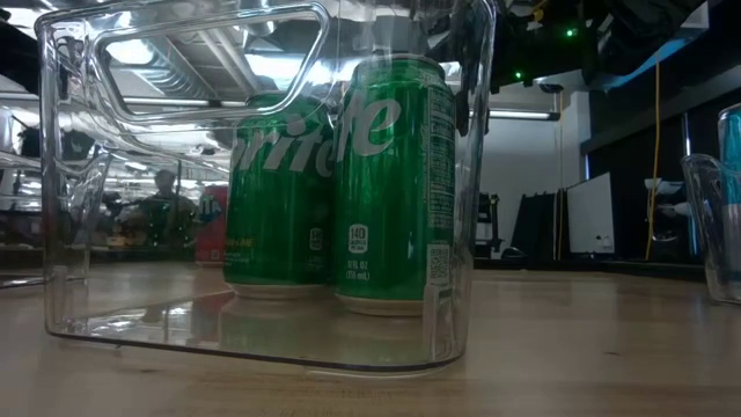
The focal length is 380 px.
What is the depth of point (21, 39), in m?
0.304
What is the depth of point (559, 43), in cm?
41.2
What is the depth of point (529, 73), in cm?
44.4
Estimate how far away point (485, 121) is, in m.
0.455
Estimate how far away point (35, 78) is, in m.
0.310
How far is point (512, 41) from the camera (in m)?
0.440
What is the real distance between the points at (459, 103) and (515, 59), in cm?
8.1
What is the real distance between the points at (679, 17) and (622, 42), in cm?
5.4
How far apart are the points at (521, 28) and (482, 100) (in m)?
0.093
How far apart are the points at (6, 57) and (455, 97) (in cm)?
41.6
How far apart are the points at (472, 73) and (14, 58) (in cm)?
45.6
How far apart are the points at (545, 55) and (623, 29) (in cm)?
7.6
